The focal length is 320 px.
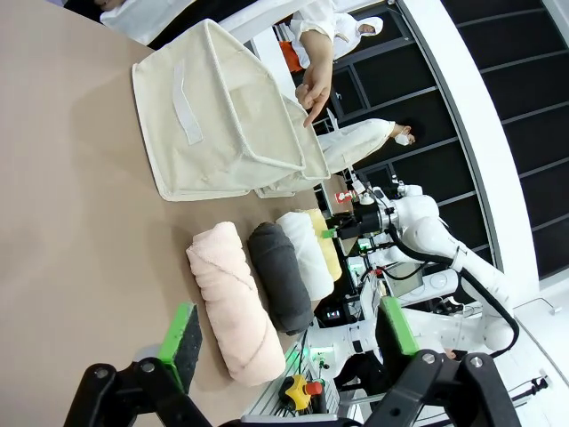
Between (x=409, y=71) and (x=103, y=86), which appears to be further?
(x=409, y=71)

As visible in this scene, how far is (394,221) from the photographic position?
2.758 feet

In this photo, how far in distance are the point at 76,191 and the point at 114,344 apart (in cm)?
15.2

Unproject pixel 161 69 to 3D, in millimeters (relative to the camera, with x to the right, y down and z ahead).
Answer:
(-166, -202, 386)

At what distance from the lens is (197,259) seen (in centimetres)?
38.2

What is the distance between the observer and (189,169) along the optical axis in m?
0.387

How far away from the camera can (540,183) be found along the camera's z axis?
3460 millimetres

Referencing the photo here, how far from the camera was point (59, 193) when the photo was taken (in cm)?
25.0

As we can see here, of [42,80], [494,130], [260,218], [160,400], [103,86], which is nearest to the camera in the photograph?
[160,400]

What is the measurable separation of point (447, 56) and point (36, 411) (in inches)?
196.27

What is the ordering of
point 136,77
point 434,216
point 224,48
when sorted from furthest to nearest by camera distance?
point 434,216, point 224,48, point 136,77

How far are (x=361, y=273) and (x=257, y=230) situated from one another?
175.9cm

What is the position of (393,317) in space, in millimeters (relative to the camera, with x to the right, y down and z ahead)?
(46, 41, 125)

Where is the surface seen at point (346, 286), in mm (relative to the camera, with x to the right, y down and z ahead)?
(416, 445, 2067)

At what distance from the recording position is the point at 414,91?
4143mm

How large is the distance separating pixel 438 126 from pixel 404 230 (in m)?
4.024

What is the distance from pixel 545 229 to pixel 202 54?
16.220 feet

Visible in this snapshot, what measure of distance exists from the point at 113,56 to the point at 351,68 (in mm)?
4695

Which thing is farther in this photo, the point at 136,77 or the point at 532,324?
the point at 532,324

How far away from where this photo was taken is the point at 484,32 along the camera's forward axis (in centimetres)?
345.9

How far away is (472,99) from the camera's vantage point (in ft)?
12.092

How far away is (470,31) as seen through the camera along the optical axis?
11.604 ft
